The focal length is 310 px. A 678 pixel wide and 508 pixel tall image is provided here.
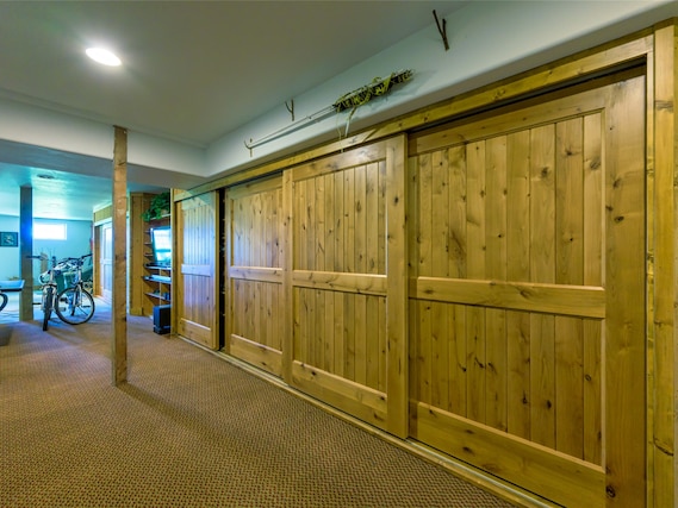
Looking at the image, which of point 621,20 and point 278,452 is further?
point 278,452

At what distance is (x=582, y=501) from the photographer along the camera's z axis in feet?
4.56

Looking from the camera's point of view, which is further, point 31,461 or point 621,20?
point 31,461

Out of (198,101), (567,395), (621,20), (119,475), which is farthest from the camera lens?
(198,101)

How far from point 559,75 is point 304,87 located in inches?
66.6

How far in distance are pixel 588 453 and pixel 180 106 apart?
3586 millimetres

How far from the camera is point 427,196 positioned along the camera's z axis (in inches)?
75.9

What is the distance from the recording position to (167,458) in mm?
1918

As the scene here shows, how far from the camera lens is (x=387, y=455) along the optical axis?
6.30 feet

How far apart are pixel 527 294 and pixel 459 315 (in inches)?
15.4

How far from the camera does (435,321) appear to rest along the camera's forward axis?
6.22 feet

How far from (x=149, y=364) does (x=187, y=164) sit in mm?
2290

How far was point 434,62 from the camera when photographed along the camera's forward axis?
1690mm

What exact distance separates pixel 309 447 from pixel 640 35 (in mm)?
2658

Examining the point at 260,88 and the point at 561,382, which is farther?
the point at 260,88

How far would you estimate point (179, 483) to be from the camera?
1708 mm

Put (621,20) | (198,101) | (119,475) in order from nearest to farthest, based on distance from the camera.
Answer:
(621,20) → (119,475) → (198,101)

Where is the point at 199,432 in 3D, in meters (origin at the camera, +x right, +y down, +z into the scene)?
(-0.96, 1.24, 2.19)

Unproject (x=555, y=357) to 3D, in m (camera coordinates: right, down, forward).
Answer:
(1.06, 0.51, 1.47)

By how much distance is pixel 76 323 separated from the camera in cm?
555

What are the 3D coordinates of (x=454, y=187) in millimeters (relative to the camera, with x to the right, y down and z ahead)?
(689, -395, 1802)

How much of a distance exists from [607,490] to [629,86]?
69.2 inches

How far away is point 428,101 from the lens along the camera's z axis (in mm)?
1805
